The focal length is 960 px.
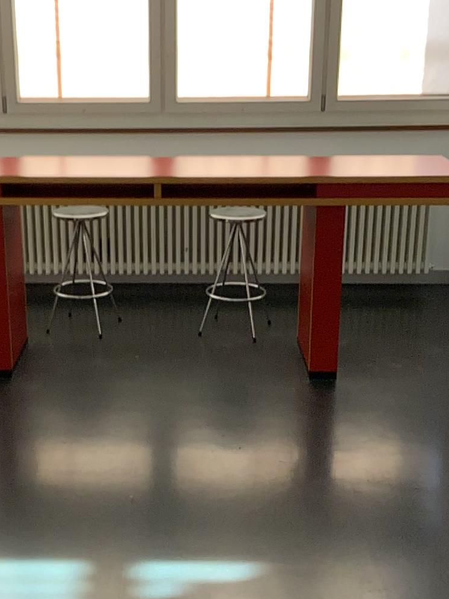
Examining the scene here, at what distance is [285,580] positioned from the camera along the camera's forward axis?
108 inches

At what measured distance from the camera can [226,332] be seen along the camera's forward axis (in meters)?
4.76

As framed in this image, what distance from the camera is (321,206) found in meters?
4.03

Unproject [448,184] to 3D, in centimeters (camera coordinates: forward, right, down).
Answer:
(409, 93, -48)

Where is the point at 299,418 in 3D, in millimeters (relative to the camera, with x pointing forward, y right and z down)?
(3820, 292, 466)

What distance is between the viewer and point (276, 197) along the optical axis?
401 centimetres

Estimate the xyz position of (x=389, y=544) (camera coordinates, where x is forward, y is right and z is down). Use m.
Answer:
(2.94, 0.49, 0.74)

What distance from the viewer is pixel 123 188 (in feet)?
12.9

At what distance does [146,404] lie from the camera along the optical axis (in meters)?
3.91

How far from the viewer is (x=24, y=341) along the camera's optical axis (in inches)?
180

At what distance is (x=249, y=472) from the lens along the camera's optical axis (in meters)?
3.37

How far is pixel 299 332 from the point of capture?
416 cm
